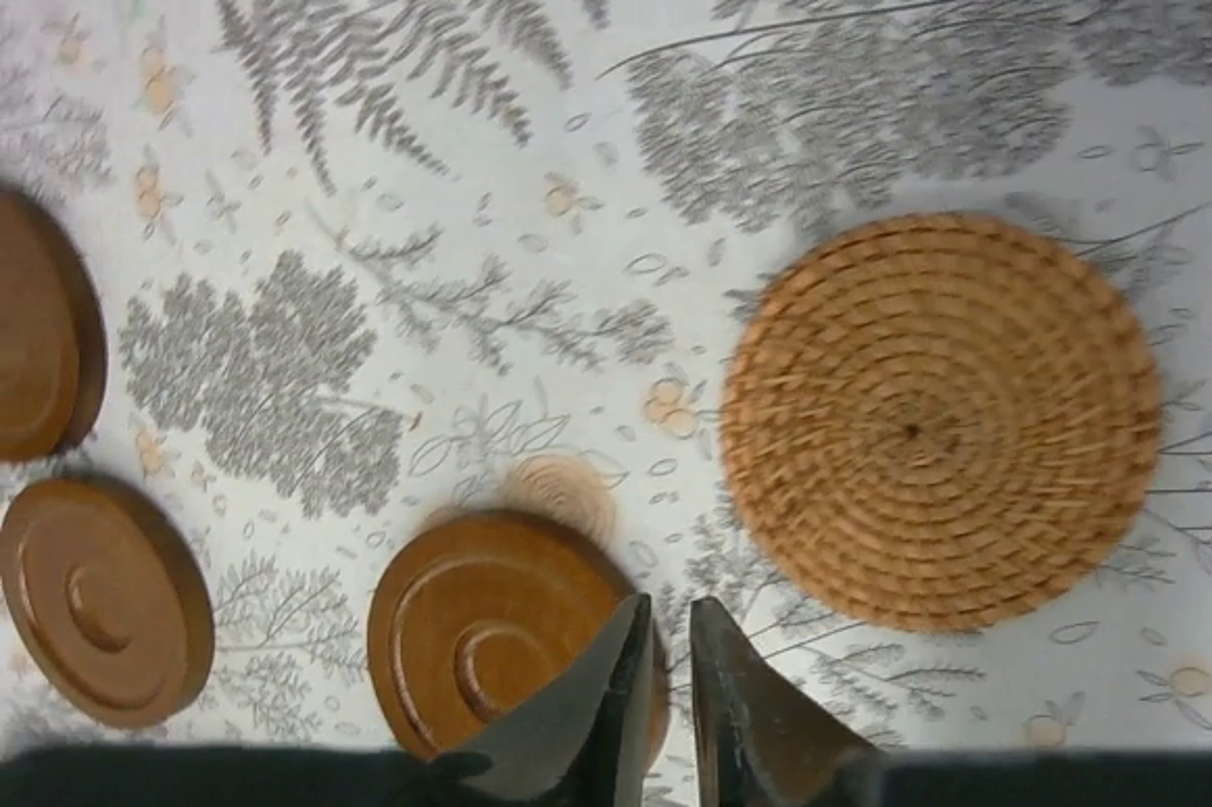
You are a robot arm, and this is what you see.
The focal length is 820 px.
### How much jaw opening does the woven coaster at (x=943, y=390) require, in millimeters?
106 mm

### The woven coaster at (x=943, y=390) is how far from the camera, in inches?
8.0 in

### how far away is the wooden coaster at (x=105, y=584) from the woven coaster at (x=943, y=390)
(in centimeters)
33.2 cm

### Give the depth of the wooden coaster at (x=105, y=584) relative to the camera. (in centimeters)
33.1 cm

